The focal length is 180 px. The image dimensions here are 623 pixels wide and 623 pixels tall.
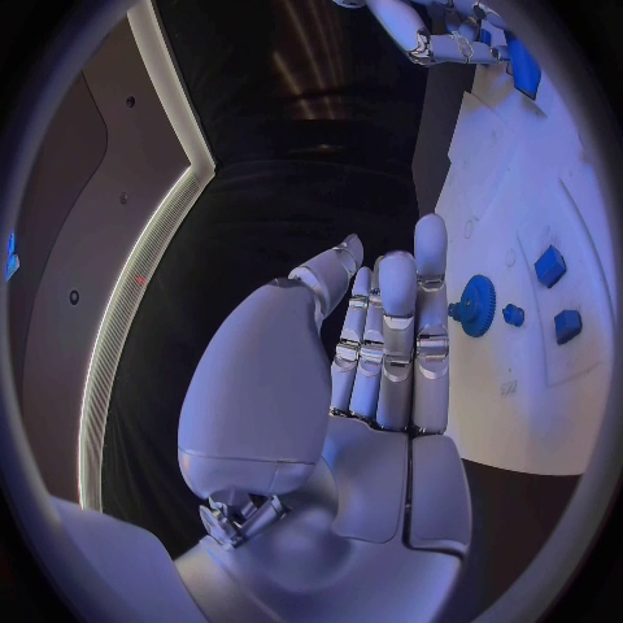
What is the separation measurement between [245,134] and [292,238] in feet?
3.510

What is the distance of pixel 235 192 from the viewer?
3.687 feet

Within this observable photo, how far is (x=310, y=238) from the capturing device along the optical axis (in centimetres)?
80.5

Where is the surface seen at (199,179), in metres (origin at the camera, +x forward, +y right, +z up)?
(1.321, -1.116, 1.032)

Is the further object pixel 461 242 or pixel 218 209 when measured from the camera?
pixel 218 209

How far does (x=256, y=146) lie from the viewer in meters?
1.180

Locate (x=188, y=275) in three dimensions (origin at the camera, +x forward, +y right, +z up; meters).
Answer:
(0.915, -0.767, 0.176)

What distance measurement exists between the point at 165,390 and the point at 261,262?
75.2cm

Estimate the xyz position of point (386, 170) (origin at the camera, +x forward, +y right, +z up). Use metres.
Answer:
(0.904, 0.451, 0.700)

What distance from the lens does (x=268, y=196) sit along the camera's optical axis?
1.001 m

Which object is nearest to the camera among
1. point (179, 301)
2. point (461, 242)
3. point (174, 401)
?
point (461, 242)

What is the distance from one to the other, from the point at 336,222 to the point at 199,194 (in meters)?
1.414

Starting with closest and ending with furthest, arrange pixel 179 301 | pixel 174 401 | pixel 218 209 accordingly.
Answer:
1. pixel 174 401
2. pixel 179 301
3. pixel 218 209

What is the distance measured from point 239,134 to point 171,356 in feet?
4.839

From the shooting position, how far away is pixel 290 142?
108.5 cm

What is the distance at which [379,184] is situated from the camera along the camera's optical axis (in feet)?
2.837

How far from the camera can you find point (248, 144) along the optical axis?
1.189 m

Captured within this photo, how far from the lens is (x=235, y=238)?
92.5 centimetres

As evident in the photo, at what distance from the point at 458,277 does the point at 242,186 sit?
139.4cm

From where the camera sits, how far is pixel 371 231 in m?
0.758

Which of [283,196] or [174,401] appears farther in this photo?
[283,196]

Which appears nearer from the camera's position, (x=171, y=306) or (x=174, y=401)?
(x=174, y=401)

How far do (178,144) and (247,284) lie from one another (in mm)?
1526
